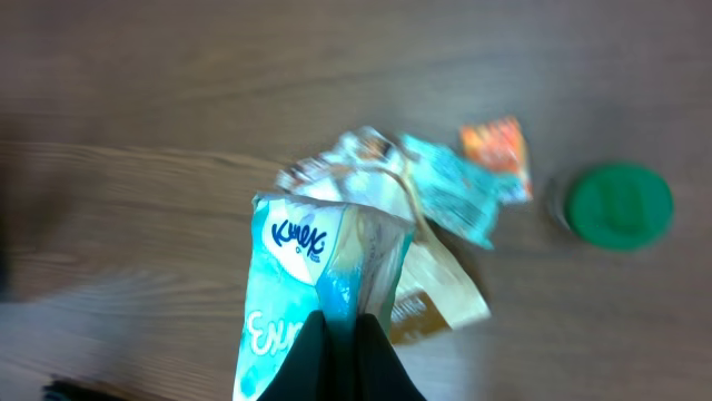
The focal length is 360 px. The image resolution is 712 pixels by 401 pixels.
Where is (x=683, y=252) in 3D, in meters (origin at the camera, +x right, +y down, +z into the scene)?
(0.298, 0.048, 0.322)

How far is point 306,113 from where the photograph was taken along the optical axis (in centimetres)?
40.4

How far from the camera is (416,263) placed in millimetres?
352

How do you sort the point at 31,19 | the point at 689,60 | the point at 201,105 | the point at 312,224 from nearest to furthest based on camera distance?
1. the point at 312,224
2. the point at 689,60
3. the point at 201,105
4. the point at 31,19

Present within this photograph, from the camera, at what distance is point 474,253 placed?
0.371m

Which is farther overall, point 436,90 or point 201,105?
point 201,105

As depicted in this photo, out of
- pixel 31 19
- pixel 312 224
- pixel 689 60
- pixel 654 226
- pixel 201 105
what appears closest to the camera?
pixel 312 224

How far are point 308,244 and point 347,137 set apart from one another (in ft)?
1.021

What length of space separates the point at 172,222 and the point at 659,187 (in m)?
0.500

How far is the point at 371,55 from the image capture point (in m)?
0.379

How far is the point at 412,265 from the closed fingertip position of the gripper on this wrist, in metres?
0.267

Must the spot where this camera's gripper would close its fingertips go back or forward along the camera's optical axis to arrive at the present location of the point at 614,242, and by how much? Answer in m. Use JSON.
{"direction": "forward", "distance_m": 0.168}

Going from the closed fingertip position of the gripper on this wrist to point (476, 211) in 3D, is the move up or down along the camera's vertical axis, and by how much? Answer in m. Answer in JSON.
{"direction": "up", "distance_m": 0.024}

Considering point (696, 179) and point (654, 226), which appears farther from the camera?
point (696, 179)

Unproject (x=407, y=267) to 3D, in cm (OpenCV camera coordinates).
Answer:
(5.4, 6.8, 35.5)

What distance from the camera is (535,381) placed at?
36.7 centimetres

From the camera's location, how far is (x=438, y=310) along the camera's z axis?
361mm

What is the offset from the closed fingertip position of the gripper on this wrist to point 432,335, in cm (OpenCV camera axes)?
(8.6, 11.3, 29.5)

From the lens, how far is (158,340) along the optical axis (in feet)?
1.624

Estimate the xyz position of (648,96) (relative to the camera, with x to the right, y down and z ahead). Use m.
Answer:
(0.262, -0.091, 0.318)

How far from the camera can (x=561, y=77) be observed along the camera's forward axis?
1.096 feet

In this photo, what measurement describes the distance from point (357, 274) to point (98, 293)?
57.9cm

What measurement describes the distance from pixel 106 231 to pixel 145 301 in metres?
0.112

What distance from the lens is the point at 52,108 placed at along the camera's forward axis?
19.80 inches

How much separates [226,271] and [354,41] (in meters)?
0.312

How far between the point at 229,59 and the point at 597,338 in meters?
0.492

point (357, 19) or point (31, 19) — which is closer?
point (357, 19)
